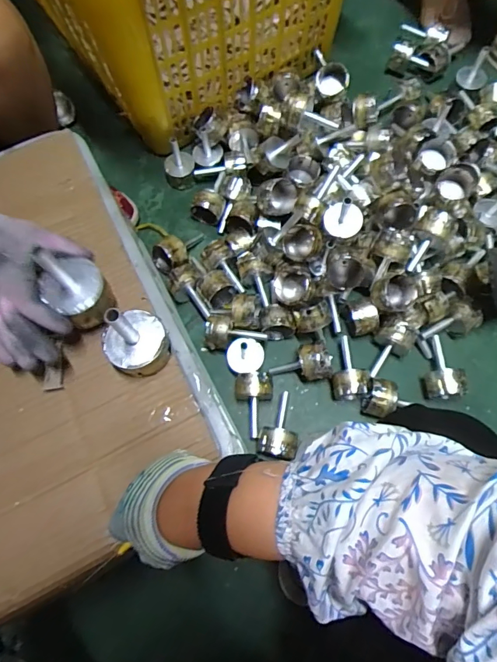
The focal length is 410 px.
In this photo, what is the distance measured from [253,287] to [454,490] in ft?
2.010

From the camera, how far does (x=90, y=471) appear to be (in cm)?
41.4

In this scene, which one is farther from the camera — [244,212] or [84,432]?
[244,212]

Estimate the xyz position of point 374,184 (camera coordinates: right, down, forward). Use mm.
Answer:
(217, -252, 711)

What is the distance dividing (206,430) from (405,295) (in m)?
0.444

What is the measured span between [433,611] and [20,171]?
24.44 inches

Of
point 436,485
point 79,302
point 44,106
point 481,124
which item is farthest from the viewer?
point 481,124

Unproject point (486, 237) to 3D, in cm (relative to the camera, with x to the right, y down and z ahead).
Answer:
(43.7, -17.2, 76.1)

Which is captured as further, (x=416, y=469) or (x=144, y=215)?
(x=144, y=215)

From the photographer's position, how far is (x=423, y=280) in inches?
28.13

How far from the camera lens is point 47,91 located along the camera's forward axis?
0.608m

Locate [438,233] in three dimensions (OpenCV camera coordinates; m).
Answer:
(0.323, -0.165, 0.706)

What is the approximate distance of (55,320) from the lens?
1.361 feet

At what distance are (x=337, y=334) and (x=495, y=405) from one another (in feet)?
0.950

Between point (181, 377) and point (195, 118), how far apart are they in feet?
2.040

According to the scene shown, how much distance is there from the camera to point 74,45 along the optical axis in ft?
3.402

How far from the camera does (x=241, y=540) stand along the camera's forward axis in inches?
10.02

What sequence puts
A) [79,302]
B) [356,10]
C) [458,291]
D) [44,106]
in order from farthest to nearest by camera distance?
[356,10] > [458,291] > [44,106] > [79,302]

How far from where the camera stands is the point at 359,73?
1.008 m

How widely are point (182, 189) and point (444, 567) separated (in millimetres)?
821

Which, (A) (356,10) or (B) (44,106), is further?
(A) (356,10)

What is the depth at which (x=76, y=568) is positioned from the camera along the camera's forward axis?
389 millimetres

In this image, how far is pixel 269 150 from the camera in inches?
31.13
